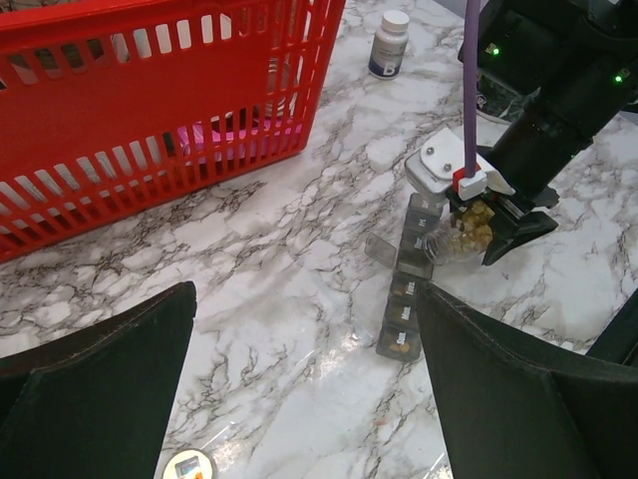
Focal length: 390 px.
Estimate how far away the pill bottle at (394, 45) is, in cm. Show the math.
Actual size ≈ 4.8 cm
Edges: (374, 41), (405, 48)
Size in the image = √((405 − 374)² + (48 − 41)²) = 32 px
Depth = focal length × actual size ÷ size in the image = 390 × 4.8 ÷ 32 = 58.5 cm
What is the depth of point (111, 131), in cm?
32.7
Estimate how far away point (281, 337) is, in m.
0.38
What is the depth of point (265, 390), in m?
0.35
